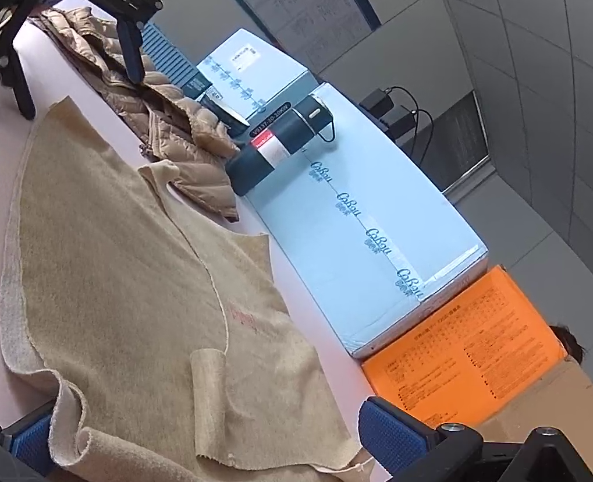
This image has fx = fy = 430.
Is the surface at (308, 405) more than 70 centimetres from where the picture was taken?
No.
What distance separates the surface at (415, 60) from the camera? A rough figure will do. Spell it out.
Three hundred twenty-three centimetres.
How far is the surface at (356, 167) from where the picture was taken? A rough figure will do. Spell it out.
Seventy-seven centimetres.
How much distance lies between the surface at (308, 405) and the surface at (356, 167), point to point? A rough figure will do. Spell it out.
Fifty-two centimetres.
Work out how much farther the surface at (485, 113) lies from the camera than the surface at (510, 319) does. A rough figure will do. Spell it out.
Three hundred eighteen centimetres.
